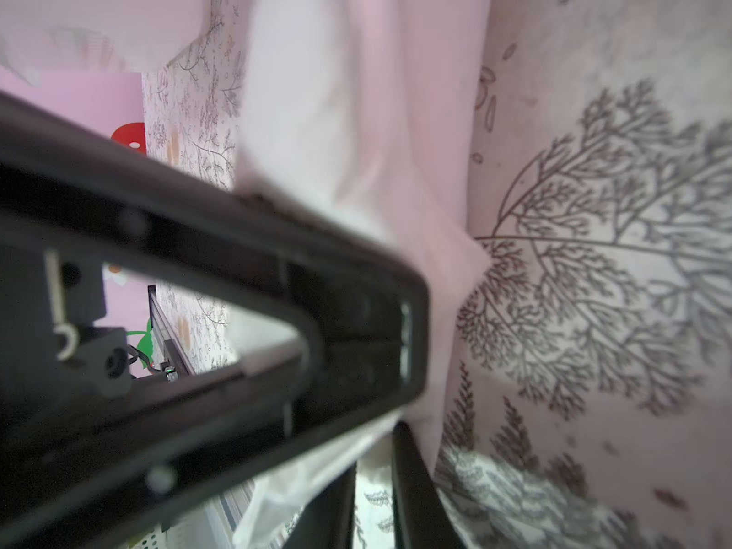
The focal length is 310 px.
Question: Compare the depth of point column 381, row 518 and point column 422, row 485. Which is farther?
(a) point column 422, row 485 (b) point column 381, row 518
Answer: b

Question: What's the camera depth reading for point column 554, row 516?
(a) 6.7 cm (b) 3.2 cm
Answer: a

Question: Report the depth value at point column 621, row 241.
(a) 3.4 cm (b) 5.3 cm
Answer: b

